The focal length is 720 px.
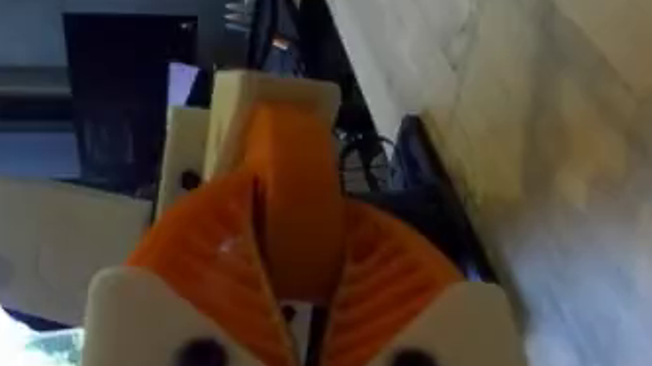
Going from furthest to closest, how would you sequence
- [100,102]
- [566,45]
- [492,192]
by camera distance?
[100,102]
[492,192]
[566,45]

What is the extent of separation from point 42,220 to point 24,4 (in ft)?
10.889

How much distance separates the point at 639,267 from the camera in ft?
0.959

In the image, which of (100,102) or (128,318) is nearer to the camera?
(128,318)

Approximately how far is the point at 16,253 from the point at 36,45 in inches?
131.85

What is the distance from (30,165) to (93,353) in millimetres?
3531

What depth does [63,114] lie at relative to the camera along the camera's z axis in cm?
337.1

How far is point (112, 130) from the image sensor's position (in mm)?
2059

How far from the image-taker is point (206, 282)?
0.165m

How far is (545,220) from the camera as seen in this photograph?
0.360 m

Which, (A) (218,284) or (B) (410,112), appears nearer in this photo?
(A) (218,284)

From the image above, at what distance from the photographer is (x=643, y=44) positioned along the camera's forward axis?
287 millimetres

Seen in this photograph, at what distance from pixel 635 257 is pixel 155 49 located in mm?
1796

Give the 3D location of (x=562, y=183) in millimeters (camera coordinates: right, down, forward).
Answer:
(113, 0, 346)

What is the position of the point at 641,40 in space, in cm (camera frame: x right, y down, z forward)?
(12.5, -5.7, 28.9)

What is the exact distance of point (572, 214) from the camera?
0.337m

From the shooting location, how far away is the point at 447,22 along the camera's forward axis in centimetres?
47.8

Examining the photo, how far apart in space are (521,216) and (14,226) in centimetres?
25.1

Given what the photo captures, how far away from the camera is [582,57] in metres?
0.328

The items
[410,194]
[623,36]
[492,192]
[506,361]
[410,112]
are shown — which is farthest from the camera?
[410,112]

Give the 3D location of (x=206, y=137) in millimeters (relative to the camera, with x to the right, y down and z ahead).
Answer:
(-44, -16, 259)

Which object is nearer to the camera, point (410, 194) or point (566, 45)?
point (566, 45)

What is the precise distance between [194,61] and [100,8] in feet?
5.160
